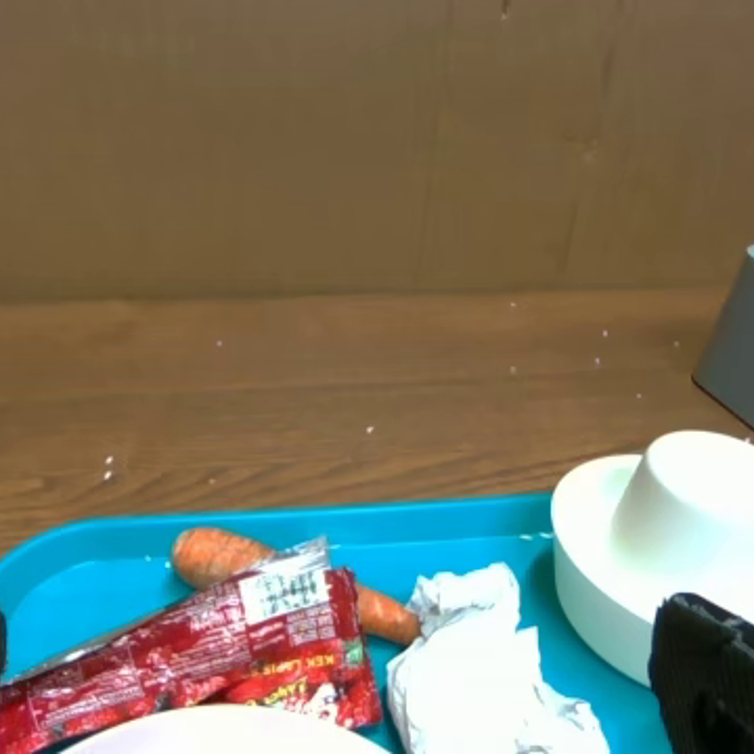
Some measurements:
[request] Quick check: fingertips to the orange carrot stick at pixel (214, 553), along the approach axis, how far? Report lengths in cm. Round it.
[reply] Around 17 cm forward.
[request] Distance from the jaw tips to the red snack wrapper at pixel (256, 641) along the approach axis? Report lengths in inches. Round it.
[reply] About 5 in along the axis.
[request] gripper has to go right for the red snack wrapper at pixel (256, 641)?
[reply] no
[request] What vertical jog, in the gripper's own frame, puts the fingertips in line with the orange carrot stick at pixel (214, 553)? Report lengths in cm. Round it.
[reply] Shift 13 cm down.
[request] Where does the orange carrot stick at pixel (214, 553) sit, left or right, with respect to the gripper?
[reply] Left, as far as I can tell.
